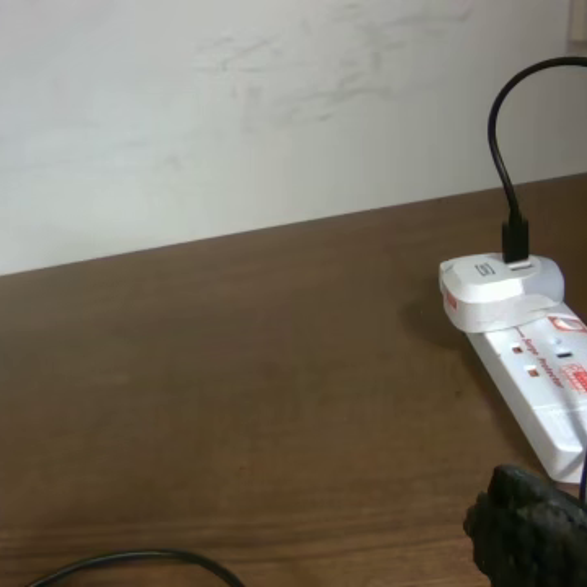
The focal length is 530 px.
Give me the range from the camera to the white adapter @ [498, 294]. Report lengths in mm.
About 331 millimetres from the camera.
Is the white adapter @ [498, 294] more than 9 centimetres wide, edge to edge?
no
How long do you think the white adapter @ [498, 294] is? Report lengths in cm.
Approximately 7.2 centimetres.
